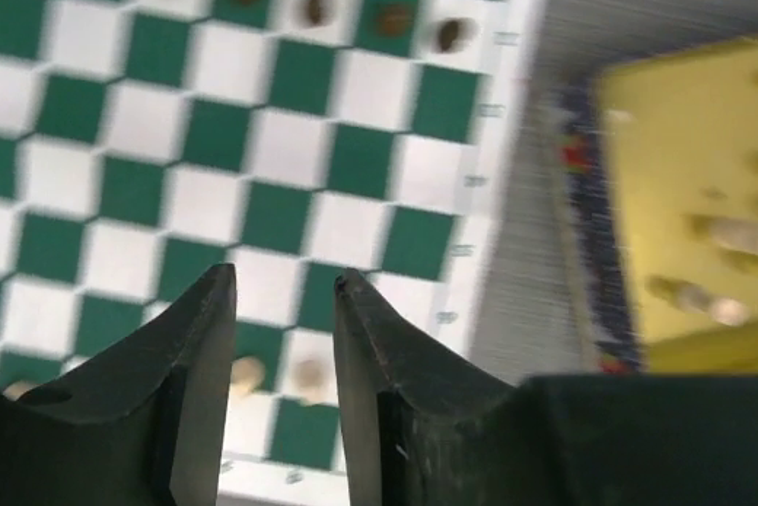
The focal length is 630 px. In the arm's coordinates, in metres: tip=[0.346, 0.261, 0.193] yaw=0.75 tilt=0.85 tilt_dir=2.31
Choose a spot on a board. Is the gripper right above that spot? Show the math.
Board: at (112, 127)
Where the gripper would land: (280, 232)
Offset right in the picture ≈ -0.085 m
Offset up in the picture ≈ 0.053 m
Picture right, in the arm's axes = (cos(yaw), sin(yaw)) = (cos(0.75), sin(0.75)) = (0.732, 0.682)
Picture up, in the arm's axes = (-sin(yaw), cos(yaw)) = (-0.682, 0.732)
Move = offset right × picture right + offset up × picture up = -0.085 × (0.732, 0.682) + 0.053 × (-0.682, 0.732) = (-0.098, -0.019) m
Target = tip + move = (0.346, 0.261) + (-0.098, -0.019) = (0.248, 0.242) m
Length of the move = √((-0.098)² + (-0.019)²) = 0.100 m
Lined up (within 0.02 m)? 0.100 ≥ 0.02, so no
